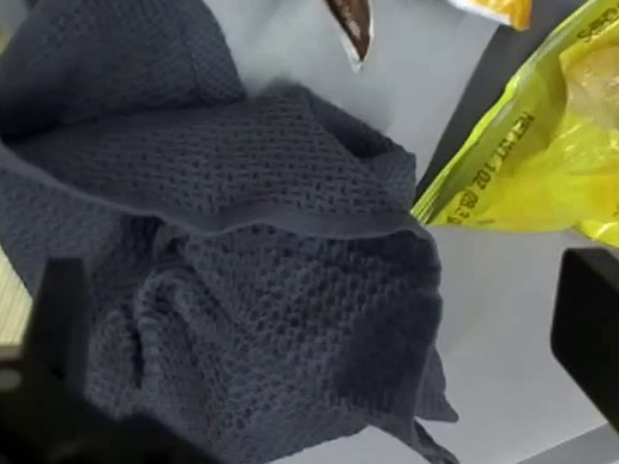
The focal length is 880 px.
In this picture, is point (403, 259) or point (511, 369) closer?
point (403, 259)

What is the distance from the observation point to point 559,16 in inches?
14.26

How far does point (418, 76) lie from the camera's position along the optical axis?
13.95 inches

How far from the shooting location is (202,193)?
27.5cm

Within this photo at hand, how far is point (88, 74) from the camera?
11.26 inches

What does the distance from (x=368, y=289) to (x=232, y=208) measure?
6.3cm

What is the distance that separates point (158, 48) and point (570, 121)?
153 mm

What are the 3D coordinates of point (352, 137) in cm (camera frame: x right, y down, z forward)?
(1.6, -3.7, 34.8)

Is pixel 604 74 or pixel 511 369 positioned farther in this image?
pixel 511 369

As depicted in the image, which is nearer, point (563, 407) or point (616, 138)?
point (616, 138)

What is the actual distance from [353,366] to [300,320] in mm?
24

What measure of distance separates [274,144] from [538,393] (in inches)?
8.75

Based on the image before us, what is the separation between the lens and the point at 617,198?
0.378m

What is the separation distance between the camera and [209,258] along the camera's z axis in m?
0.295

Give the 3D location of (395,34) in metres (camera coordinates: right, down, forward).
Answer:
(0.032, -0.076, 0.344)

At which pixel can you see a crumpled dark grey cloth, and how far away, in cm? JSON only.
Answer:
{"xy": [220, 163], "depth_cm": 28.1}

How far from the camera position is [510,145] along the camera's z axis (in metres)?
0.354

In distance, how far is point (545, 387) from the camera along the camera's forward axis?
17.63 inches
